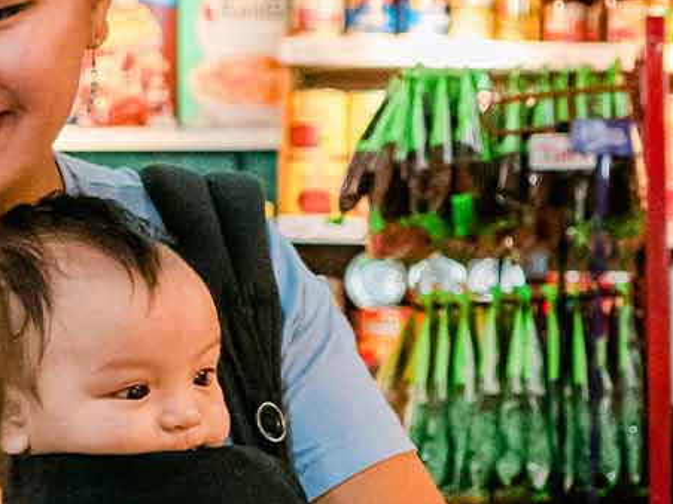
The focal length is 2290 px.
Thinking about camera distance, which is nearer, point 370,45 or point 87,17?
point 87,17

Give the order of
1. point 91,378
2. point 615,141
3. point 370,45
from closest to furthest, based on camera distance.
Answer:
point 91,378 < point 615,141 < point 370,45

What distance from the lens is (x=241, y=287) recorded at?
1.59 m

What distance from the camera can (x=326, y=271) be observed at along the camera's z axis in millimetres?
4883

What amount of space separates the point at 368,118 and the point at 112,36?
2.06 ft

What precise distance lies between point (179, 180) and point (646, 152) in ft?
4.56

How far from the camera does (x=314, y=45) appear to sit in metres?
4.60

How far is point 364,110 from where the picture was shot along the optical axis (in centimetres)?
466

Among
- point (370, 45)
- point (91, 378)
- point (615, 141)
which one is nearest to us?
point (91, 378)

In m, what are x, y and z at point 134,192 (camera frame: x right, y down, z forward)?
(-0.15, -0.04, 1.65)

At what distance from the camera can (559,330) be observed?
3.20 metres

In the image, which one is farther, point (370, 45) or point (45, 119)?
point (370, 45)

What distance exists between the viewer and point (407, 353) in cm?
333

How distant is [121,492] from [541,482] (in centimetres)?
178

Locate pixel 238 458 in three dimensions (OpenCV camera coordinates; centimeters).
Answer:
(-6, 13, 147)

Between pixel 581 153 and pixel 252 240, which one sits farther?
pixel 581 153

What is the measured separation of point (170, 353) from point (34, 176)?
0.52ft

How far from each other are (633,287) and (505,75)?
449 millimetres

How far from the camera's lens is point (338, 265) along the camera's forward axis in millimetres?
4841

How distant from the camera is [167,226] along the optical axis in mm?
1611

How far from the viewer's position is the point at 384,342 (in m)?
4.35

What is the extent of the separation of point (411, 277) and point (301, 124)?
4.50ft

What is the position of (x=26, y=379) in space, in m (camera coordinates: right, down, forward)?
(-0.19, 0.08, 1.39)
